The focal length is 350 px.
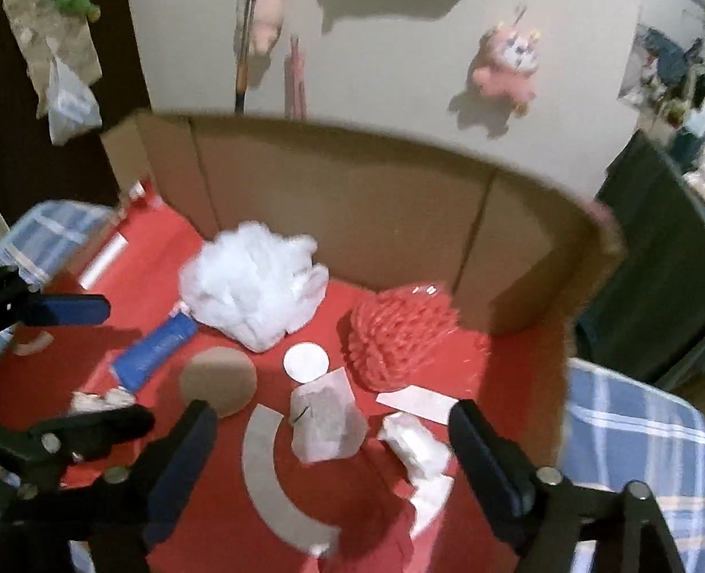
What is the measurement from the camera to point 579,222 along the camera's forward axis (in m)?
0.164

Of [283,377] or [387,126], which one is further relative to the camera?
[387,126]

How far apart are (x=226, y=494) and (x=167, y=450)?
138 mm

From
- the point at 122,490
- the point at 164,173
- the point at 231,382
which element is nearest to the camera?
the point at 122,490

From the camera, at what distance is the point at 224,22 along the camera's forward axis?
90.0cm

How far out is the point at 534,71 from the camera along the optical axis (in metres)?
0.708

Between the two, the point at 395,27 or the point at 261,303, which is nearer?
the point at 261,303

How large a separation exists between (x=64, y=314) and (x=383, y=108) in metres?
1.078

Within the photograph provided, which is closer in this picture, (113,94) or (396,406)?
(396,406)

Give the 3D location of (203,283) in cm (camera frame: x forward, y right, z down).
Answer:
(20.8, -9.4, -0.3)

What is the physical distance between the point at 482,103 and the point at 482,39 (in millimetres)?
203

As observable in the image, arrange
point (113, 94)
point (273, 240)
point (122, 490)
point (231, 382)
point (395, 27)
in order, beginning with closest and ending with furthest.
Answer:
point (122, 490) → point (231, 382) → point (273, 240) → point (395, 27) → point (113, 94)

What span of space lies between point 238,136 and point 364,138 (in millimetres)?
91

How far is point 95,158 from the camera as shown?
1.067 m

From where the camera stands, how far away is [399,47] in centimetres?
84.3

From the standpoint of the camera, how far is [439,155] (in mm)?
180

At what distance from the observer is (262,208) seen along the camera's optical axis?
0.262 metres

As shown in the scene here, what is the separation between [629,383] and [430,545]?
22.3 centimetres

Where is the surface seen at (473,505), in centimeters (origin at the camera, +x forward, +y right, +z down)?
(17.2, 7.5, 13.0)

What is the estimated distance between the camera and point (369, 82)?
0.961 meters

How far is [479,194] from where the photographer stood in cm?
18.7

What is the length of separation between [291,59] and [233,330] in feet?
3.551

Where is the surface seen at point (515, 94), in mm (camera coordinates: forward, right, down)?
(756, 436, -512)
